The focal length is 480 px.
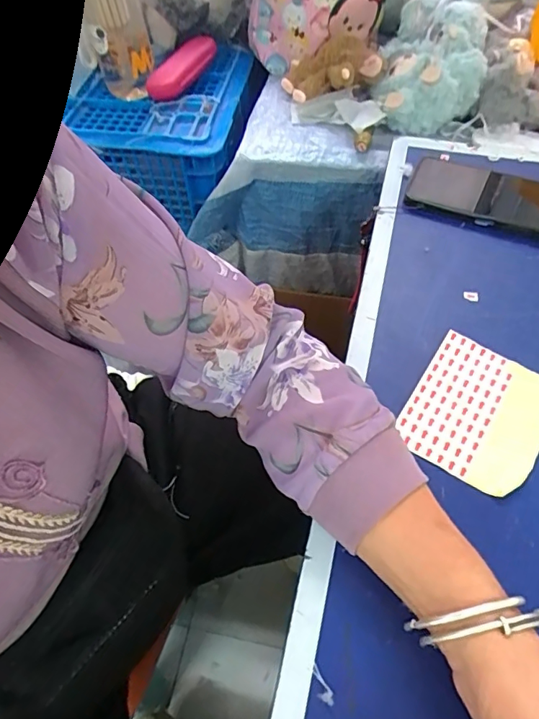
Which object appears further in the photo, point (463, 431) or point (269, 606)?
point (269, 606)

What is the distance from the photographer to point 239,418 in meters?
0.358

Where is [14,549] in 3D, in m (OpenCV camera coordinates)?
(-0.145, 0.108, 0.275)

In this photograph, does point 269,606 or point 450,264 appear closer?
point 450,264

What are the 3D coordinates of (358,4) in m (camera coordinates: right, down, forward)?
(0.115, -0.457, 0.623)

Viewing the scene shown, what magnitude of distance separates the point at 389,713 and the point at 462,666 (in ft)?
0.195

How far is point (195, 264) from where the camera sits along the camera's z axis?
0.976 feet

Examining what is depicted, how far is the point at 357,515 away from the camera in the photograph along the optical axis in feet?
0.973

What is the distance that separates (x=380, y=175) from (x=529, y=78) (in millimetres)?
230

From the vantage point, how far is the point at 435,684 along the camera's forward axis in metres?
0.280

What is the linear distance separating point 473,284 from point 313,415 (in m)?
0.240

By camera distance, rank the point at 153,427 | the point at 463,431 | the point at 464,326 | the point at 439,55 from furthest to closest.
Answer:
1. the point at 439,55
2. the point at 153,427
3. the point at 464,326
4. the point at 463,431

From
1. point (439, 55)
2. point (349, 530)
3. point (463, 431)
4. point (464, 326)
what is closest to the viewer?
point (349, 530)

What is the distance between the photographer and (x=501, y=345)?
417 millimetres

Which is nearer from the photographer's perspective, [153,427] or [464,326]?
[464,326]

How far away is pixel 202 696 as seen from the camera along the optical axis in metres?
0.735

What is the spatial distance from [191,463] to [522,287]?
0.364 m

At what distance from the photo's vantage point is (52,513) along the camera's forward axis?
0.949 feet

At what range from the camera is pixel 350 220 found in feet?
2.157

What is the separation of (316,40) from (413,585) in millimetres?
676

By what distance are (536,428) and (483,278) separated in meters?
0.291

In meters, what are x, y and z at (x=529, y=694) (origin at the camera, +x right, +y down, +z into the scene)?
(0.120, 0.154, 0.223)

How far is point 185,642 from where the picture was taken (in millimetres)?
771
